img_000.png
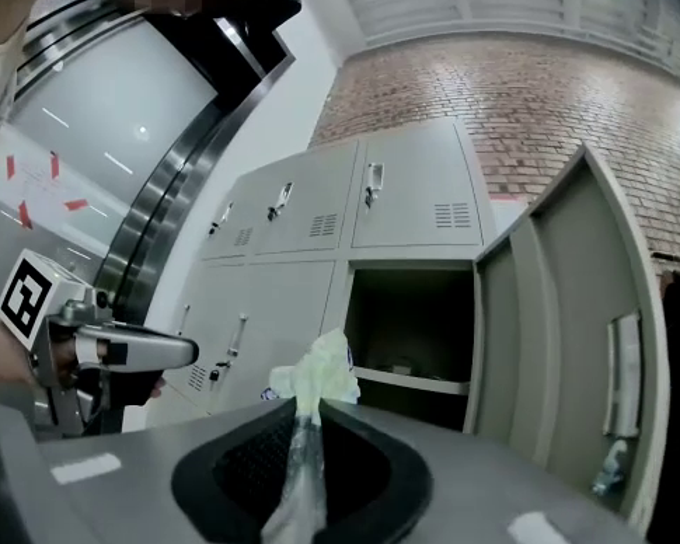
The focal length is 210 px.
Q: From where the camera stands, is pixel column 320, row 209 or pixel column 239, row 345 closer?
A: pixel column 239, row 345
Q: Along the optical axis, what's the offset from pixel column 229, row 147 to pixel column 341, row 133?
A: around 59.7 centimeters
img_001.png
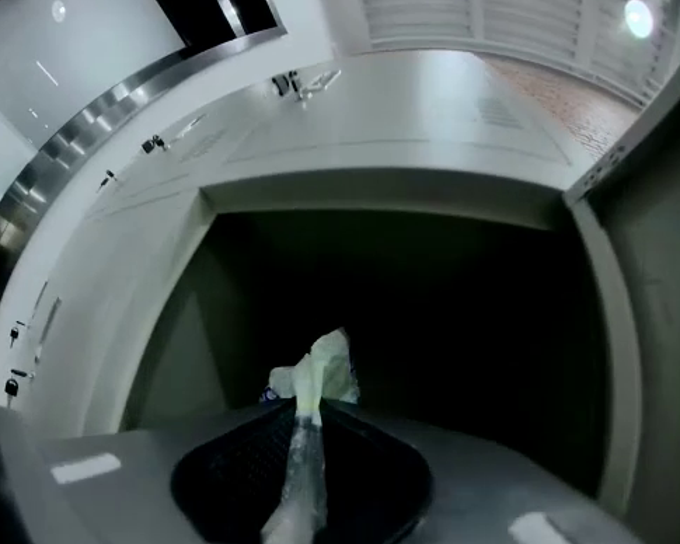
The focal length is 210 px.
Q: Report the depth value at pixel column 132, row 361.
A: around 9.8 centimeters
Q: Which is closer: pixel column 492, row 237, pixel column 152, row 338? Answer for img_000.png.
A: pixel column 152, row 338
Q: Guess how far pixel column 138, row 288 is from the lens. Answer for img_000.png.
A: around 50.3 centimeters
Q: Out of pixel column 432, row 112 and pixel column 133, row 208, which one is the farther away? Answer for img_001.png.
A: pixel column 133, row 208
